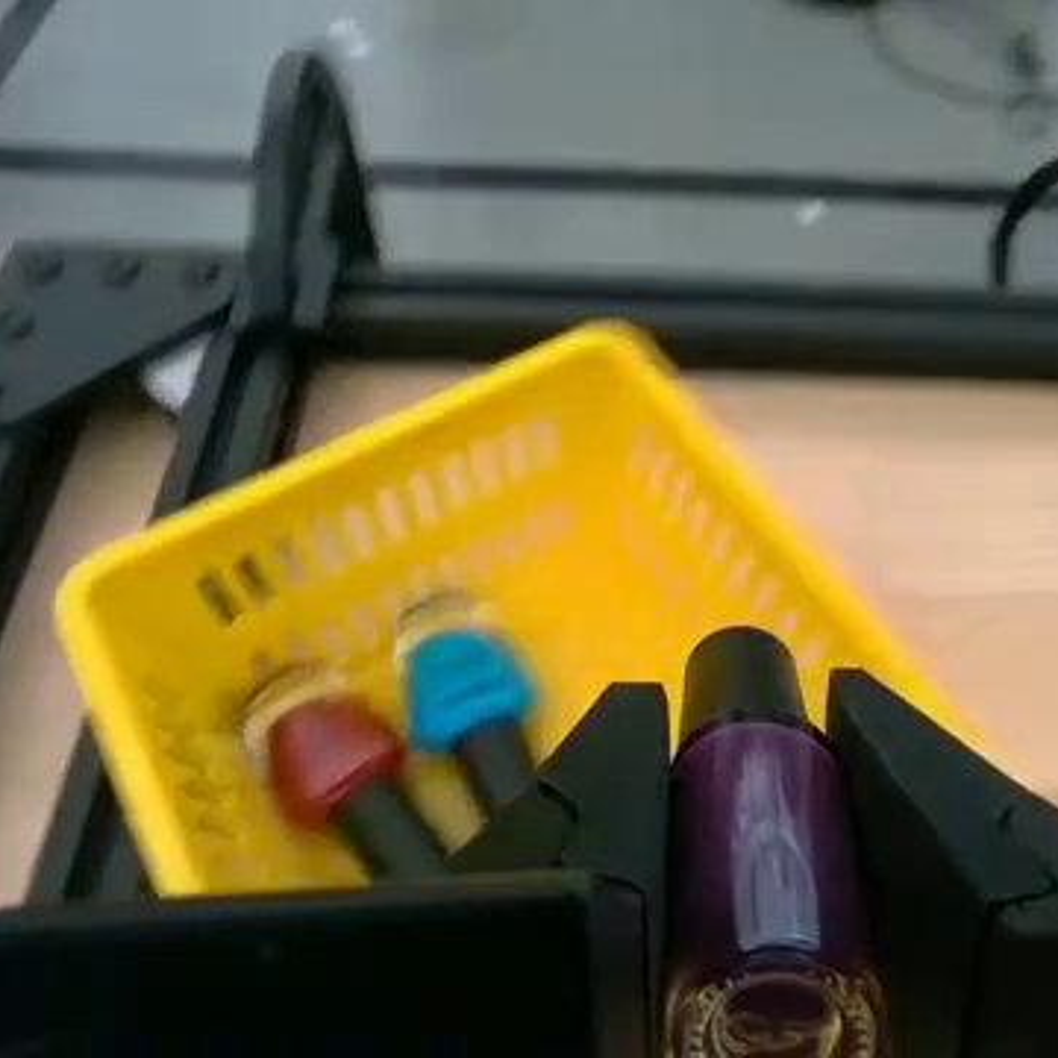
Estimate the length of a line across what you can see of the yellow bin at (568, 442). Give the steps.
Real size: about 11.9 cm
Edges: (87, 695), (800, 530)
Apparent size = sqrt((800 - 87)^2 + (695 - 530)^2) = 732 px
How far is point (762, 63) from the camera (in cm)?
182.3
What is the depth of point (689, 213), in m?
1.59
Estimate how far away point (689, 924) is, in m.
0.07
